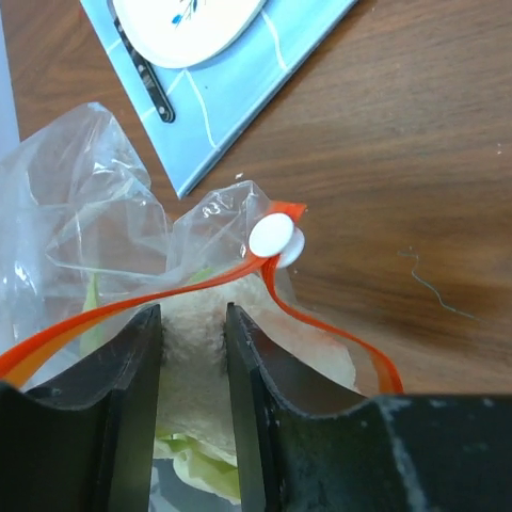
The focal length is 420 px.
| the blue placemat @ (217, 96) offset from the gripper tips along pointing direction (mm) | 229 |
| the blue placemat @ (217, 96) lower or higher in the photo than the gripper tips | higher |
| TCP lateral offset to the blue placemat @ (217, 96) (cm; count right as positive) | 1.6 |
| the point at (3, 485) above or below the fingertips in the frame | below |
